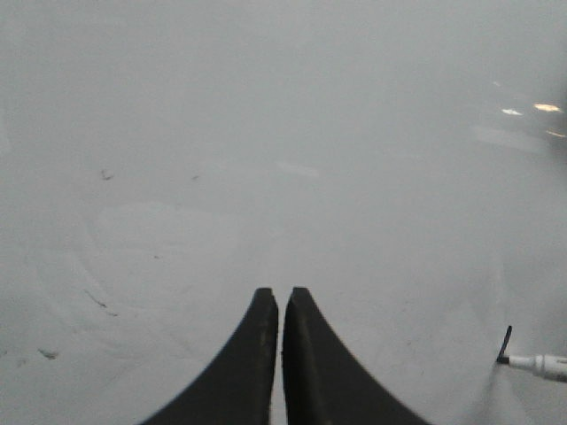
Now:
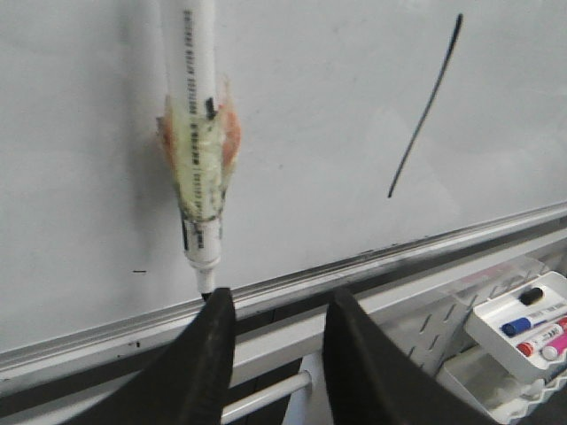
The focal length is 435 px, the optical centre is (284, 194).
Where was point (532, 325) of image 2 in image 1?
out of view
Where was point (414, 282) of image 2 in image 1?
out of view
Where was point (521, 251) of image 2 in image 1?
out of view
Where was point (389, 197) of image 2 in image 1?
out of view
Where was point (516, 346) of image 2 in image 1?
out of view
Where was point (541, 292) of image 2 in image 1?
out of view
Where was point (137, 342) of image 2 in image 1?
out of view
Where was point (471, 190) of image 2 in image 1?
out of view
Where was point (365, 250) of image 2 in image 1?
out of view
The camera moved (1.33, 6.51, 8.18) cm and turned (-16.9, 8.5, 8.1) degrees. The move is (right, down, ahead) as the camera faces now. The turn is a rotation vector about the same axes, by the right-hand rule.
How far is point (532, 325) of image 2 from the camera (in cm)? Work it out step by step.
Match in image 1: out of view, so can't triangulate
Depth by eye ~ 48.9 cm
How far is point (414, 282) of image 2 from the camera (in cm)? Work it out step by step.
Match in image 1: out of view, so can't triangulate
Depth by eye ~ 35.3 cm
